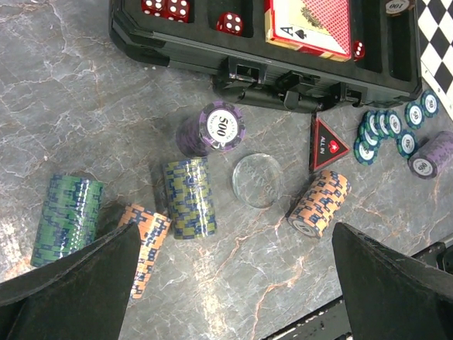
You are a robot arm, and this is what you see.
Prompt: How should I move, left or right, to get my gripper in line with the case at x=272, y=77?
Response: right

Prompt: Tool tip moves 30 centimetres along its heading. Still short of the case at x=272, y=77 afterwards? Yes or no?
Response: no

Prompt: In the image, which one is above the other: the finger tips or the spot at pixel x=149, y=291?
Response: the finger tips

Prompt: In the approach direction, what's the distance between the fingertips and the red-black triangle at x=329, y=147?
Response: 20.1 centimetres

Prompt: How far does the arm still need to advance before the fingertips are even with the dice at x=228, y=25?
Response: 19.7 centimetres

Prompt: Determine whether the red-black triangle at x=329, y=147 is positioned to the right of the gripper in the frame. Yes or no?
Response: yes

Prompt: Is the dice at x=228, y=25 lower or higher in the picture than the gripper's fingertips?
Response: higher

